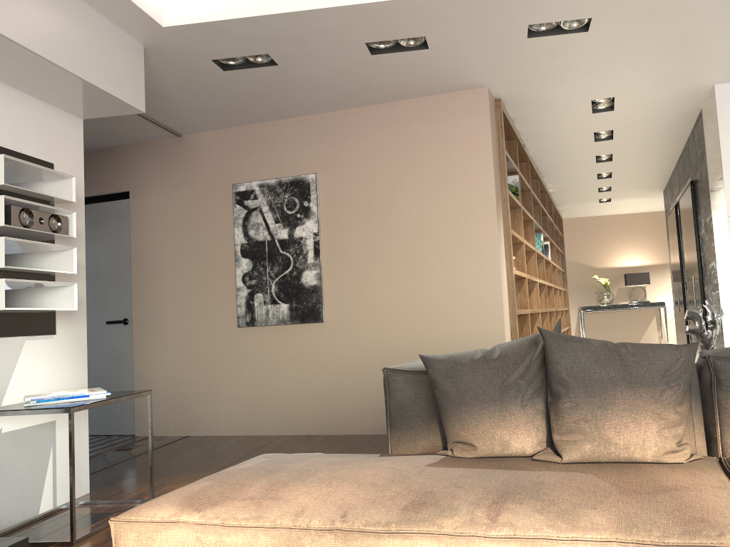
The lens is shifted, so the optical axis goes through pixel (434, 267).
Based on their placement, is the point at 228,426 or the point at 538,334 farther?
the point at 228,426

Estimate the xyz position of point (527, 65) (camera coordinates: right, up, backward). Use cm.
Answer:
(64, 136, -424)

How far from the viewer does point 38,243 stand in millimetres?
2892

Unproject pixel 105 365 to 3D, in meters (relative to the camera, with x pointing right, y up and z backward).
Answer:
(-2.85, -0.85, -5.44)

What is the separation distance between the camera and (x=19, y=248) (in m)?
3.02

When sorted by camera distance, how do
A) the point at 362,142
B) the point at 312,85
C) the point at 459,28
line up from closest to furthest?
the point at 459,28 < the point at 312,85 < the point at 362,142

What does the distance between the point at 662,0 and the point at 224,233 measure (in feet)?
11.9

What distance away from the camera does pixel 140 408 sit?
5257 mm

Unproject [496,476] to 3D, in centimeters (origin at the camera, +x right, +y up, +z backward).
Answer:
(16, -54, -161)

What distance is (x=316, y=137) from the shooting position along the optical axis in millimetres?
4951

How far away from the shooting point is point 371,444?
4322 mm

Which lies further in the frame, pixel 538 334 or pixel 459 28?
pixel 459 28

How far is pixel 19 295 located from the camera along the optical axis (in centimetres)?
315

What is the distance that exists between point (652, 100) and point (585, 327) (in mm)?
6722

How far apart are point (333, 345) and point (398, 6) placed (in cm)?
254

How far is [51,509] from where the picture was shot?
10.3 feet

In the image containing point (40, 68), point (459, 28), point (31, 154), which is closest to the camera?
point (40, 68)

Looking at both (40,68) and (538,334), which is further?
(40,68)

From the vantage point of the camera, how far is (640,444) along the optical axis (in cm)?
170

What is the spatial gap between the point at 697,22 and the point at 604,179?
14.7 ft

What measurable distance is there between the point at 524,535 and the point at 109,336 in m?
5.11

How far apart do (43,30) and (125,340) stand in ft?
10.6

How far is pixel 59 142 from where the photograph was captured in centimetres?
340
